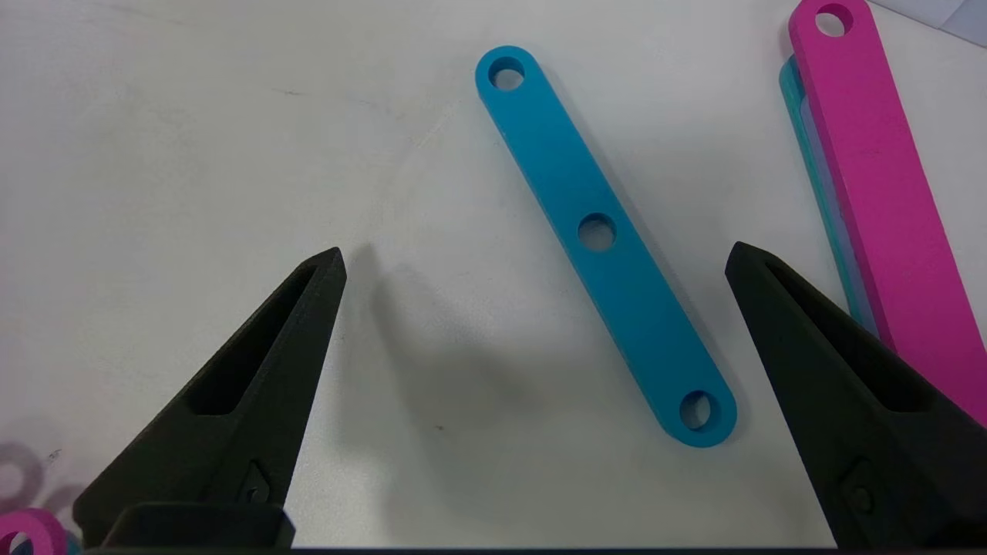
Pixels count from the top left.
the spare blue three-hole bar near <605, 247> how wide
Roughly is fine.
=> 0.02 meters
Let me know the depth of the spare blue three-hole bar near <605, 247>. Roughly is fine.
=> 0.13 meters
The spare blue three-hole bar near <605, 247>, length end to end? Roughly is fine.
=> 0.12 meters
